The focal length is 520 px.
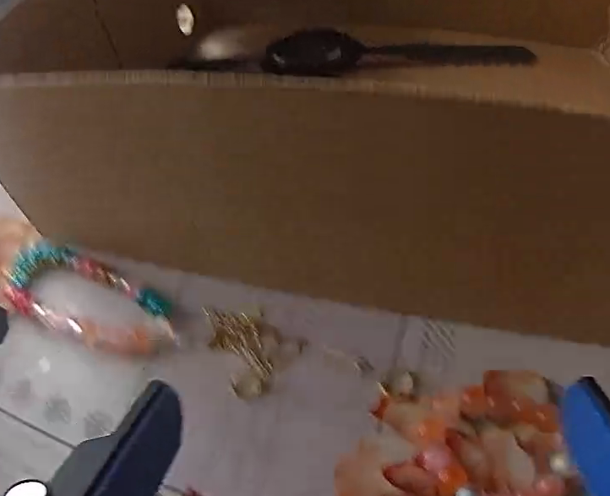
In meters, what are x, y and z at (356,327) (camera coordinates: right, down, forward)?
(0.019, 0.030, 0.191)

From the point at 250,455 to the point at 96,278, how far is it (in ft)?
0.36

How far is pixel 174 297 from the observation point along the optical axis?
0.688ft

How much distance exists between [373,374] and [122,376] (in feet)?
0.31

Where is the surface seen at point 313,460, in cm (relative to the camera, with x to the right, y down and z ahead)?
(0.2, 6.9, 15.8)

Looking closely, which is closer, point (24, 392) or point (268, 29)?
point (24, 392)

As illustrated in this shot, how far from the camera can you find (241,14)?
0.32 m

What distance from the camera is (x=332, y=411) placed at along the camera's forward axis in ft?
0.56

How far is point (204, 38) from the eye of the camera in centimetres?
32.8

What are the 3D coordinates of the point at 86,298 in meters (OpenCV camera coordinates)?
(-0.097, 0.022, 0.215)

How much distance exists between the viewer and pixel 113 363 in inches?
7.58

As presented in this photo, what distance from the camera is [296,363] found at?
7.22 inches

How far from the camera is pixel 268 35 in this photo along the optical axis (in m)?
0.32

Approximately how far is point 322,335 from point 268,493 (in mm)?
62

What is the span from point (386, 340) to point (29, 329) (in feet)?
0.52

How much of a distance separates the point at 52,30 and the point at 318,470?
229 millimetres

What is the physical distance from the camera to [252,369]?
0.604 ft

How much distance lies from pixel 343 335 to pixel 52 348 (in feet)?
0.41

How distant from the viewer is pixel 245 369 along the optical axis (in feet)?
0.60
